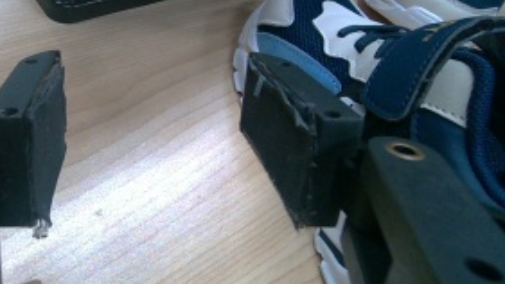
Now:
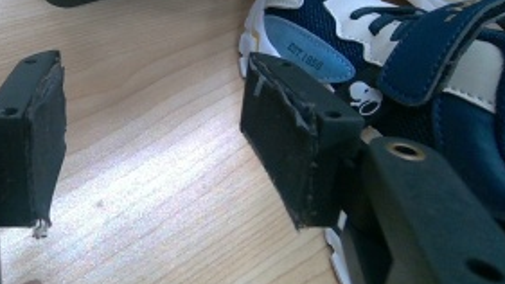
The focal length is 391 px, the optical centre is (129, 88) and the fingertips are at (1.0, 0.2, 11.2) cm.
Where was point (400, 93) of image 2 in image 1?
[381, 108]
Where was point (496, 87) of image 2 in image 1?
[467, 103]
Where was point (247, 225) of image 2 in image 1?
[239, 234]
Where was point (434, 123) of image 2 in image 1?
[412, 136]
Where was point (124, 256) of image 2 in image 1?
[122, 262]
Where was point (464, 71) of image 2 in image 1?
[439, 88]
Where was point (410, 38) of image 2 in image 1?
[391, 56]
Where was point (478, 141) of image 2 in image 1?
[452, 154]
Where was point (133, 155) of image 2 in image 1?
[131, 166]
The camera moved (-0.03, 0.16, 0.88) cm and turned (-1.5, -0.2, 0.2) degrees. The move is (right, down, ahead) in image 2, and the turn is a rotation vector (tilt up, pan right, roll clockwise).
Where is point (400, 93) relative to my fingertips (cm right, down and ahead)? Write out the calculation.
Match in image 1: (381, 108)
Lens distortion: small
Without the rotation = (381, 108) rotated by (1.5, 0.2, -0.2) degrees = (383, 97)
Disparity in x = 383 − 400 = -17 px
Pixels from centre = 383 − 129 = 254 px
Depth = (focal length × move right − pixels from centre × move ahead) / disparity = (391 × (-0.03) − 254 × 0.88) / (-17) = (-11.73 − 223.52) / (-17) = -235.25 / (-17) = 13.8 cm
Right of the camera = (x − centre x) × depth / focal length = (400 − 129) × 13.8 / 391 = 9.6 cm
Down from the camera = (y − centre y) × depth / focal length = (93 − 88) × 13.8 / 391 = 0.2 cm
Offset = (right, down, depth) − fingertips = (9.6, 0.2, 13.8) − (1.0, 0.2, 11.2) = (8.6, 0.0, 2.6) cm
If I closed now, would that point be between the fingertips? no
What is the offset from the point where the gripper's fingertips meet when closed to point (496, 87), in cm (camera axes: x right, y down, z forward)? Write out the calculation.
Match in image 1: (467, 103)
Lens distortion: small
Without the rotation = (467, 103) rotated by (1.5, 0.2, -0.2) degrees = (469, 92)
Disparity in x = 469 − 496 = -27 px
Pixels from centre = 469 − 129 = 340 px
Depth = (focal length × move right − pixels from centre × move ahead) / disparity = (391 × (-0.03) − 340 × 0.88) / (-27) = (-11.73 − 299.2) / (-27) = -310.93 / (-27) = 11.5 cm
Right of the camera = (x − centre x) × depth / focal length = (496 − 129) × 11.5 / 391 = 10.8 cm
Down from the camera = (y − centre y) × depth / focal length = (87 − 88) × 11.5 / 391 = 0.0 cm
Offset = (right, down, depth) − fingertips = (10.8, 0.0, 11.5) − (1.0, 0.2, 11.2) = (9.8, -0.2, 0.3) cm
If I closed now, would that point be between the fingertips? no
